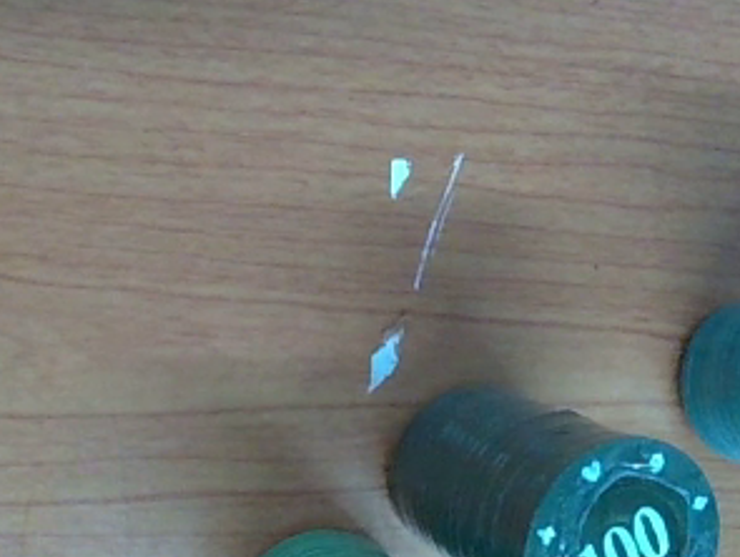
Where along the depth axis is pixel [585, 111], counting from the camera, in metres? It's roughly 0.225 m from the lens.
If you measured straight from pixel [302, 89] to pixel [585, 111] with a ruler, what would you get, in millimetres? My estimate is 64 mm.
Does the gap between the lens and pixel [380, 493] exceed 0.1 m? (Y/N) Y
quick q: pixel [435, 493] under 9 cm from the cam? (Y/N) N
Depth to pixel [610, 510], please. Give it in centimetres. Maybe 16.5 cm.
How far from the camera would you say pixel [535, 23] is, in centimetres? 22.0 cm from the camera.
